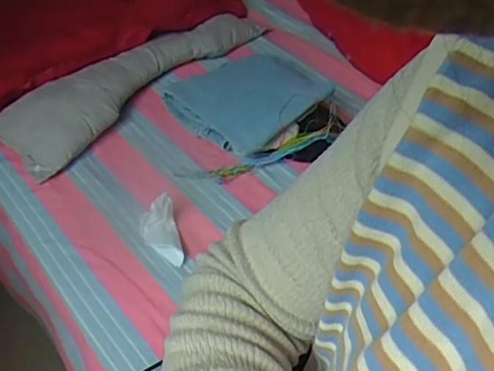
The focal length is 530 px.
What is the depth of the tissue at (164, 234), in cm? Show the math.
Endpoints: (162, 193), (179, 267)
Real size ≈ 11.1 cm
Apparent size = sqrt((179 - 162)^2 + (267 - 193)^2) = 76 px
Distance from the camera = focal length * real size / apparent size = 530 * 11.1 / 76 = 77.4 cm
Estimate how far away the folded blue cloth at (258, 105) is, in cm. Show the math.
Endpoints: (163, 100), (332, 87)
Real size ≈ 30.9 cm
Apparent size = sqrt((332 - 163)^2 + (100 - 87)^2) = 169 px
Distance from the camera = focal length * real size / apparent size = 530 * 30.9 / 169 = 96.9 cm
